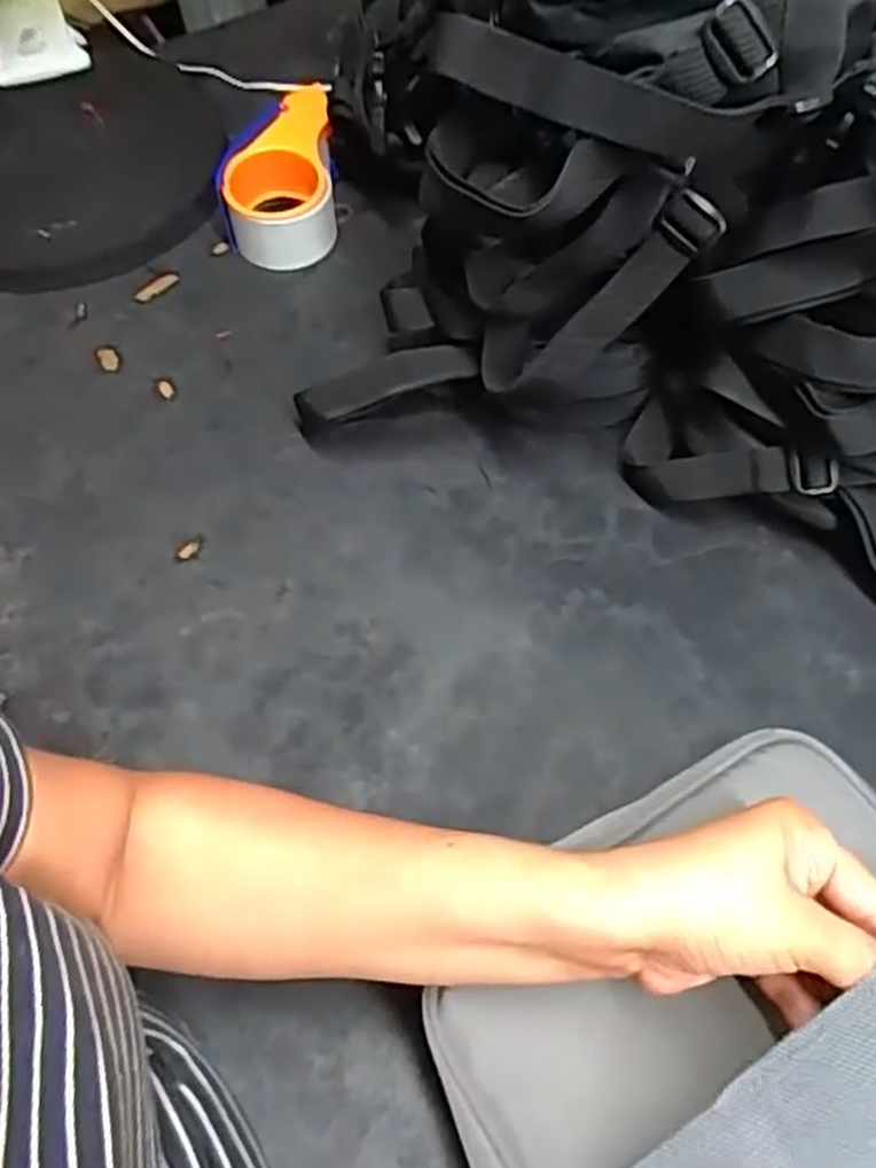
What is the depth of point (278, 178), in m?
0.650
